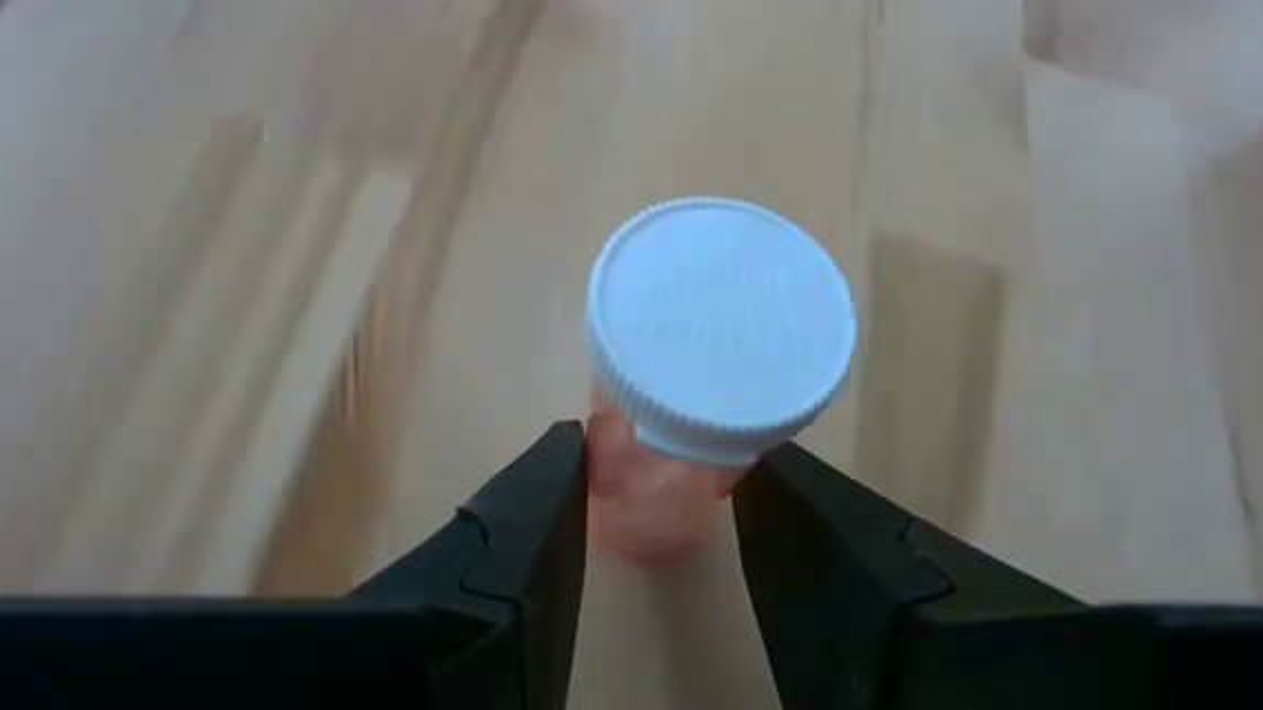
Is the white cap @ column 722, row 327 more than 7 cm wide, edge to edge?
Nope
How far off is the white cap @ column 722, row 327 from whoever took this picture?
7.1 cm
